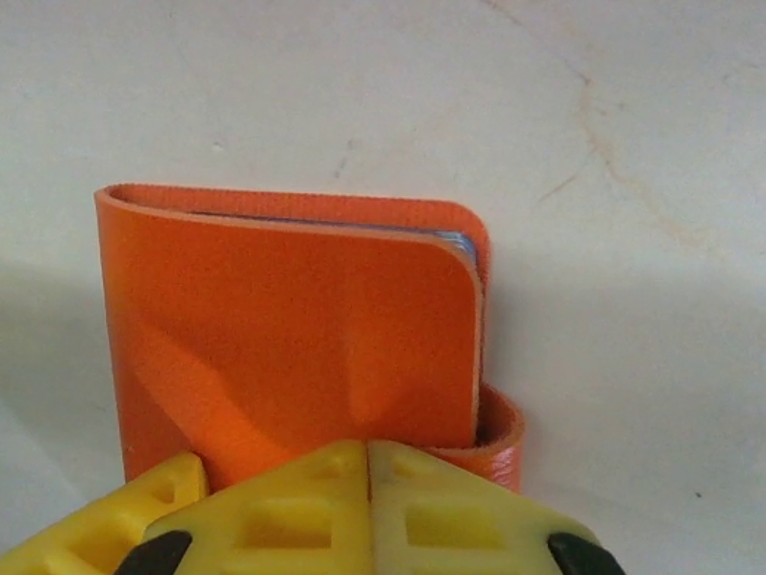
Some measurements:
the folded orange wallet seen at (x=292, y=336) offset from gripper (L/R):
left 1.2 centimeters
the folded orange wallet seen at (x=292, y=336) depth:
8.9 centimeters
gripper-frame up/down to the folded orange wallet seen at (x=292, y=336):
up 2.2 centimeters
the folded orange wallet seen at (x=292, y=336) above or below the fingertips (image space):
above
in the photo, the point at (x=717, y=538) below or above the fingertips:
below
